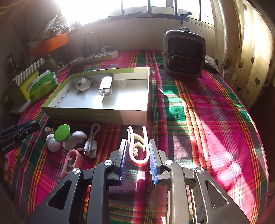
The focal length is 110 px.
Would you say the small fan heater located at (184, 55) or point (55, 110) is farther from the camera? The small fan heater located at (184, 55).
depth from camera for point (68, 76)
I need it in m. About 0.355 m.
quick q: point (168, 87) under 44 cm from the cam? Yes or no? Yes.
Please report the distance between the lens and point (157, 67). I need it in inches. About 12.4 in.
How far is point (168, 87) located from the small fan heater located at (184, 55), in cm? About 10.0 cm.
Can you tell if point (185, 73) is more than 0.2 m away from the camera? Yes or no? Yes.
